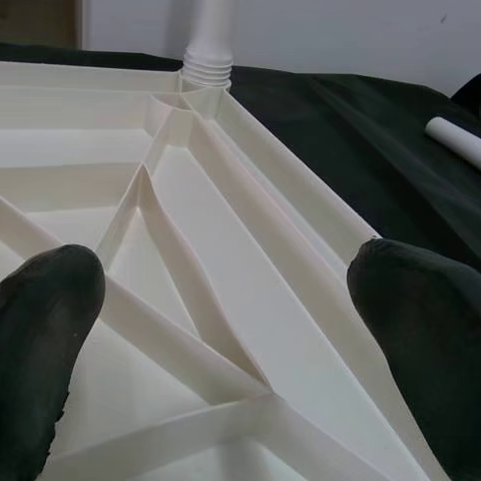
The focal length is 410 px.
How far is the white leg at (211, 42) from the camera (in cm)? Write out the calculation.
Physical size ≈ 3.8 cm
Endpoints: (189, 42), (229, 43)
Size in the image = √((229 - 189)² + (43 - 42)²) = 40 px
Distance from the camera = focal length · physical size / size in the image = 410 · 3.8 / 40 = 39.0 cm
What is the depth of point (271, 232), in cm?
25.0
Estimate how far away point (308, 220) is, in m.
0.269
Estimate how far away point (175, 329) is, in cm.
16.3
